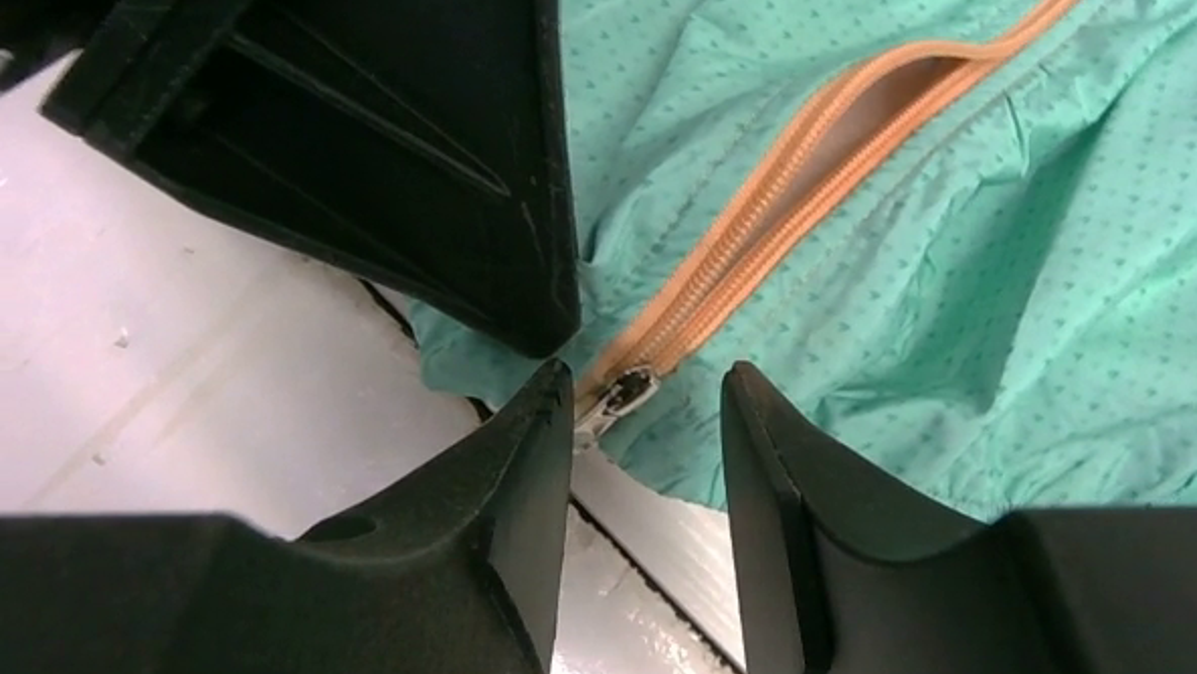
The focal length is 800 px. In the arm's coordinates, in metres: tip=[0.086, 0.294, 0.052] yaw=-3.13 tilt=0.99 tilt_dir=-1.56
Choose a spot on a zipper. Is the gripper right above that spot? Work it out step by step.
Zipper: at (757, 231)
Where the gripper would land: (647, 381)
Gap right in the picture ≈ 0.026 m
Gap up in the picture ≈ 0.035 m
Picture right, in the arm's axes = (cos(yaw), sin(yaw)) = (cos(-3.13), sin(-3.13)) = (-1.000, -0.012)
Picture up, in the arm's axes = (-sin(yaw), cos(yaw)) = (0.012, -1.000)
Move = gap right × picture right + gap up × picture up = 0.026 × (-1.000, -0.012) + 0.035 × (0.012, -1.000) = (-0.026, -0.035) m
New position = tip + move = (0.086, 0.294) + (-0.026, -0.035) = (0.060, 0.259) m
Distance to move = √((-0.026)² + (-0.035)²) = 0.044 m
Lined up (within 0.02 m)? 0.044 ≥ 0.02, so no
